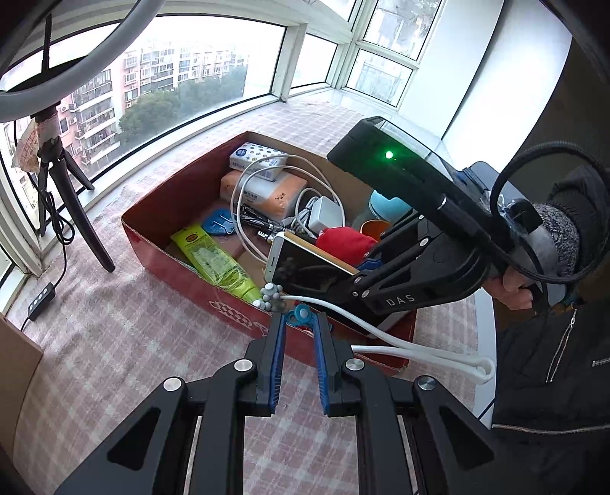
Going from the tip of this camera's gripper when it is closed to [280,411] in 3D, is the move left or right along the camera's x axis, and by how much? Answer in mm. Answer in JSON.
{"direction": "left", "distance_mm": 21}

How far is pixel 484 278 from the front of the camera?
9.2 centimetres

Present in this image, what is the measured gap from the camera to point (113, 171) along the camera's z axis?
0.31 m

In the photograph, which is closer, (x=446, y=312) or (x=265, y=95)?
(x=446, y=312)

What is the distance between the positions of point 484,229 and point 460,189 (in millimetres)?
25

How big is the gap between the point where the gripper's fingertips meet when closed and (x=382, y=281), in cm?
6.1

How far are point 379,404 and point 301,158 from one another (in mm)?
335

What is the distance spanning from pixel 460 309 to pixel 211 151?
0.47 meters

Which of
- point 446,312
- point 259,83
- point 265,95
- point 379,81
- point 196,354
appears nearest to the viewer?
point 196,354

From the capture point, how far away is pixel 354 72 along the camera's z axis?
112.8 centimetres

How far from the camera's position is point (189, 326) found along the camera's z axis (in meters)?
0.23

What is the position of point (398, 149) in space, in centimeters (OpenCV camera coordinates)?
(4.4, -5.0, 9.2)

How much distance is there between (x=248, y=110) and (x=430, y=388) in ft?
2.53

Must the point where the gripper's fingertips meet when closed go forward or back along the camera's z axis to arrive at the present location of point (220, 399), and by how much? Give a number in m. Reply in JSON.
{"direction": "back", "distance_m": 0.072}

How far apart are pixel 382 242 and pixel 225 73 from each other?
0.62 metres

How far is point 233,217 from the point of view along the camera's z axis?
0.29 metres

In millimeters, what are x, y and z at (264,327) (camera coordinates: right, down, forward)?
(-31, 61, 194)

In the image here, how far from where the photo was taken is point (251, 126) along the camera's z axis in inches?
21.53

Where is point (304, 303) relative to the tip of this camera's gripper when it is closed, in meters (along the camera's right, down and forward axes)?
(0.003, 0.012, 0.102)

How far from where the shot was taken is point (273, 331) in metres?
0.10

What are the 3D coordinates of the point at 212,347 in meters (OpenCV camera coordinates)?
(-0.094, 0.095, 0.222)

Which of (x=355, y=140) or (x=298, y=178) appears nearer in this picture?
(x=355, y=140)

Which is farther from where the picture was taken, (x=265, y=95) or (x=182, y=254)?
(x=265, y=95)

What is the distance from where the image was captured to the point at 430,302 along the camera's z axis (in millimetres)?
114

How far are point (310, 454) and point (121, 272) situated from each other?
308 millimetres

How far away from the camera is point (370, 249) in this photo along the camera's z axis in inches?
8.03

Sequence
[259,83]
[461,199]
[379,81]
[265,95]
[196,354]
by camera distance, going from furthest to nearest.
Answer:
[379,81] > [265,95] > [259,83] > [196,354] > [461,199]
